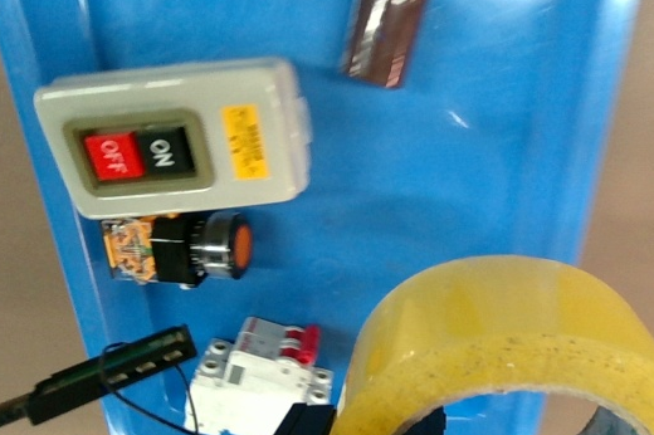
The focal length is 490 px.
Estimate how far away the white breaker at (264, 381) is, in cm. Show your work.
Real size: about 7.7 cm
Opposite edges: (197, 371), (330, 391)
Size in the image = sqrt((330 - 197)^2 + (391 - 371)^2) = 134 px
Depth = focal length * real size / size in the image = 490 * 7.7 / 134 = 28.2 cm
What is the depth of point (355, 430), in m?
0.123
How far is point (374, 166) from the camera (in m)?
0.249
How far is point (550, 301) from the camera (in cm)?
12.1
